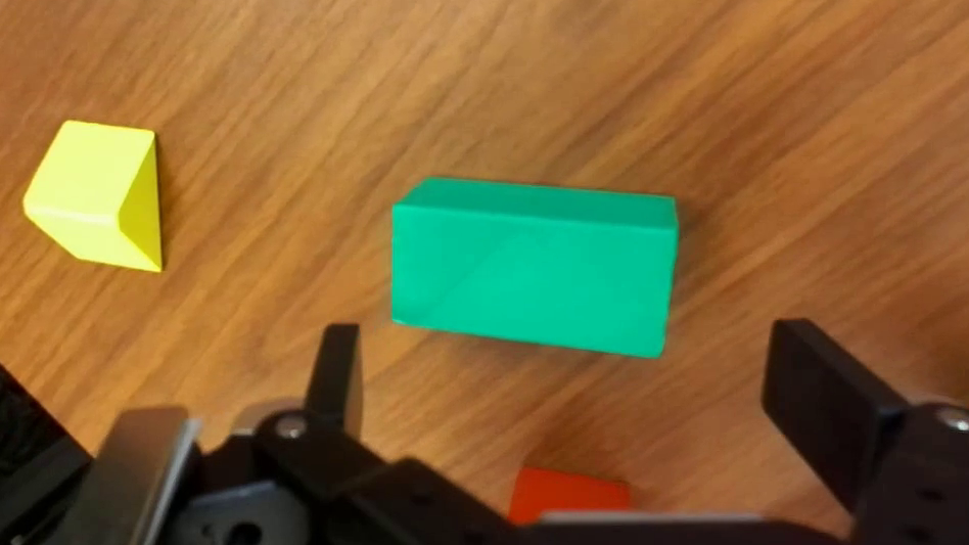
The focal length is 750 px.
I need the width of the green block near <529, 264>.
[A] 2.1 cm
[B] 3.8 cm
[B] 3.8 cm

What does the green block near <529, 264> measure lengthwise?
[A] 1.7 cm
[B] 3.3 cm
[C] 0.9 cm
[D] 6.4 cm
[D] 6.4 cm

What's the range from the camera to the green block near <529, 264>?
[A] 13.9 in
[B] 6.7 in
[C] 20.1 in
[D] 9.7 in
[B] 6.7 in

